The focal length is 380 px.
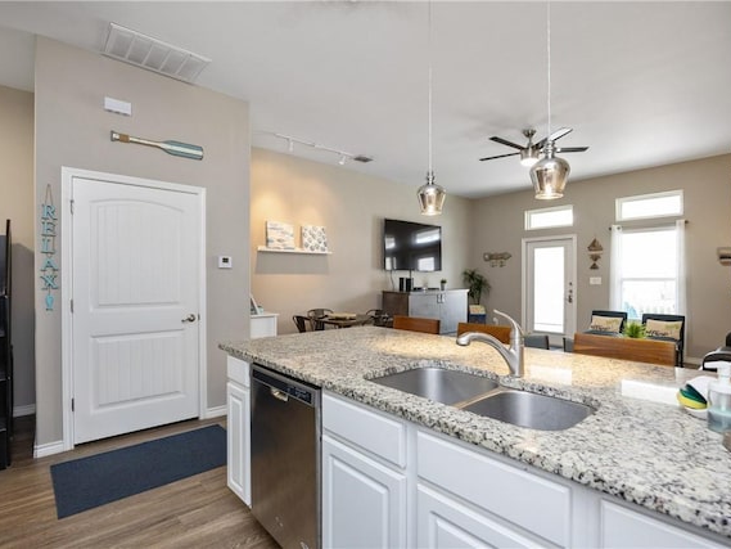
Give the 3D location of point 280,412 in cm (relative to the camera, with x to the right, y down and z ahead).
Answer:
(-37, 60, 167)

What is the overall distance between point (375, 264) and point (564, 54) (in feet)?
13.2

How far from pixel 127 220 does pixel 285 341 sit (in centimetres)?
183

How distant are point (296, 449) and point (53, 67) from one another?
3150 millimetres

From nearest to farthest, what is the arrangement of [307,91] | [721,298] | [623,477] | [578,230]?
1. [623,477]
2. [307,91]
3. [721,298]
4. [578,230]

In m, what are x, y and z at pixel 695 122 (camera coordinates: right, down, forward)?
(3.57, -1.64, 4.15)

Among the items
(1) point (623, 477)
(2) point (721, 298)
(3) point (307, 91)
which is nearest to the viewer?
(1) point (623, 477)

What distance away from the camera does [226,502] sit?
219 cm

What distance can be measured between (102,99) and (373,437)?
325 centimetres

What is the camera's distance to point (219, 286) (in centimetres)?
353

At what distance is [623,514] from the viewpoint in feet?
2.41

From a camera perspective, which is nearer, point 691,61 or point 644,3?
point 644,3

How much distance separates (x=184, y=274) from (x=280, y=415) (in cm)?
213

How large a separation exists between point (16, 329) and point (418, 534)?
3.90 metres

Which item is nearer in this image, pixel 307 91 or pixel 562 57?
pixel 562 57

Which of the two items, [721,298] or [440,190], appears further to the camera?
[721,298]

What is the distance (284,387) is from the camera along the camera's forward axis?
1.64m

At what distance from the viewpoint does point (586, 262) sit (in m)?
6.58

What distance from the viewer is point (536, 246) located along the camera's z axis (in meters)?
7.24

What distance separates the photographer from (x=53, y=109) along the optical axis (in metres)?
2.74

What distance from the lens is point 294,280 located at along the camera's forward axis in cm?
535

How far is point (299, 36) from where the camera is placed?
8.83 ft

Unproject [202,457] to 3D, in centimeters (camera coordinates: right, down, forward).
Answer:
(-115, 128, 271)
